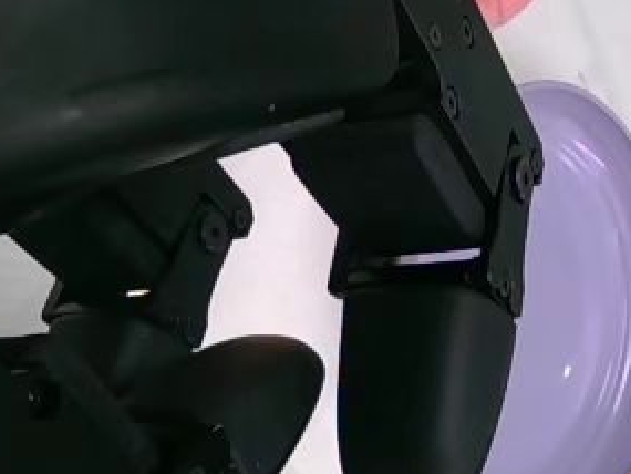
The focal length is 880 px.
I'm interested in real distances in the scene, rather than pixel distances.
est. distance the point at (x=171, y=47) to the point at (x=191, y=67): 0.002 m
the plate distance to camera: 0.432 m
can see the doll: false
